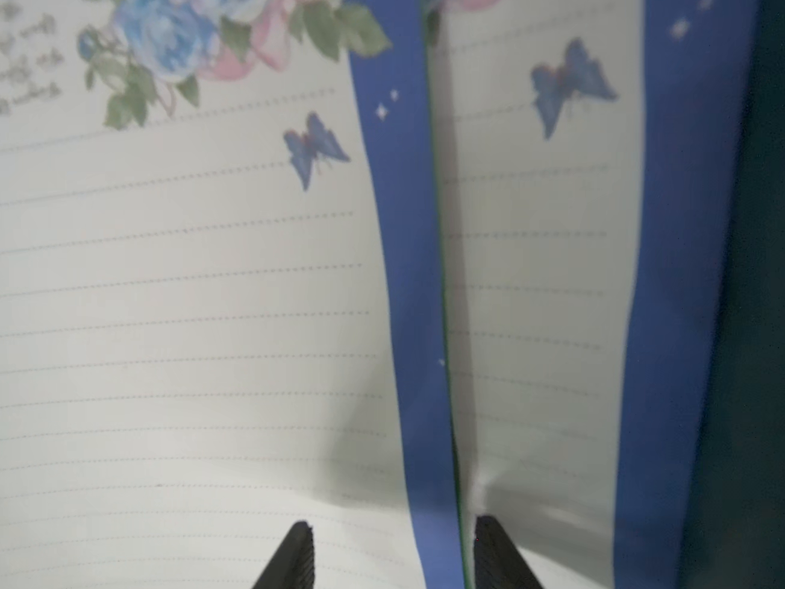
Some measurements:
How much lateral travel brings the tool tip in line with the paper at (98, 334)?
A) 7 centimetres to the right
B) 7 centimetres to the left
B
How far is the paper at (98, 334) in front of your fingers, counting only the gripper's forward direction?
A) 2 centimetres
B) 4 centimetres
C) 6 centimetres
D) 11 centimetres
A
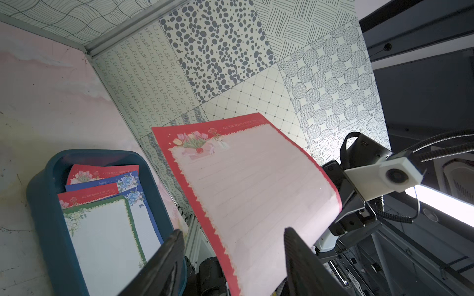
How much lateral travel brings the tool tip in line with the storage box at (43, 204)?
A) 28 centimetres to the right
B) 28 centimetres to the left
B
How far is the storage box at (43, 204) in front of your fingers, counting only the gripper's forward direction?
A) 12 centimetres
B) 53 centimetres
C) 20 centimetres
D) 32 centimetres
A
